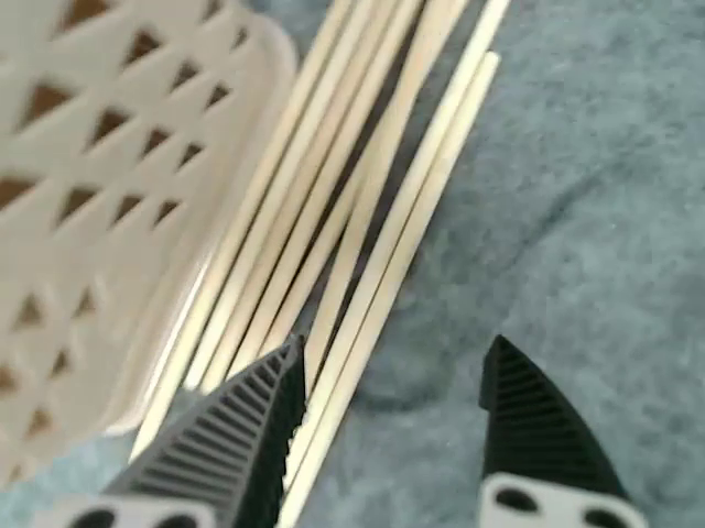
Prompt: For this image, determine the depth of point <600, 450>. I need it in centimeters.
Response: 8.2 cm

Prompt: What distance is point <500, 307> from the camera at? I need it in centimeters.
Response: 14.2 cm

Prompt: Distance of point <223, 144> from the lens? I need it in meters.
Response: 0.146 m

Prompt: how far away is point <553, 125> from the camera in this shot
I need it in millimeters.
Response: 133 mm

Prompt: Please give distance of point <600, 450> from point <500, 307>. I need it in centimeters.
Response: 6.3 cm

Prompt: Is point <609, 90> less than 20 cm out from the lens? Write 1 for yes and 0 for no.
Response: 1

